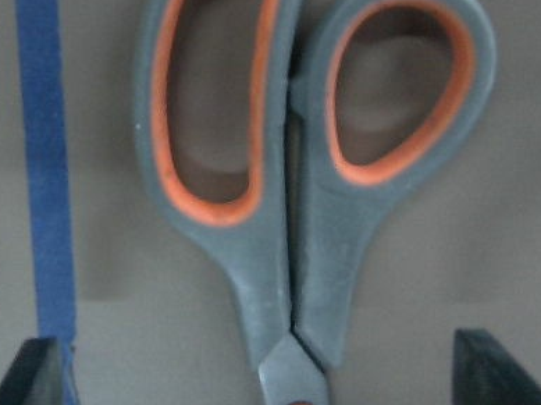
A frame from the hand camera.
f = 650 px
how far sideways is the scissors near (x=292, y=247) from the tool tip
right 0.9 centimetres
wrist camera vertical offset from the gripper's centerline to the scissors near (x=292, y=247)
up 2.8 centimetres
